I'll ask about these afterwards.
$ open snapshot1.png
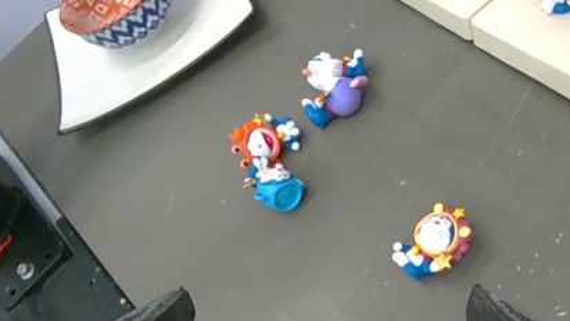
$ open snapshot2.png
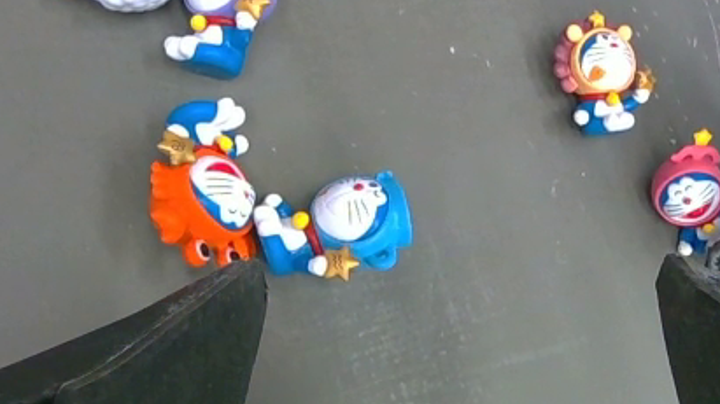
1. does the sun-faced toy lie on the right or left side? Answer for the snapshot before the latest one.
right
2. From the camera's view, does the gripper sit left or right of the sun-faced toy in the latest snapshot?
left
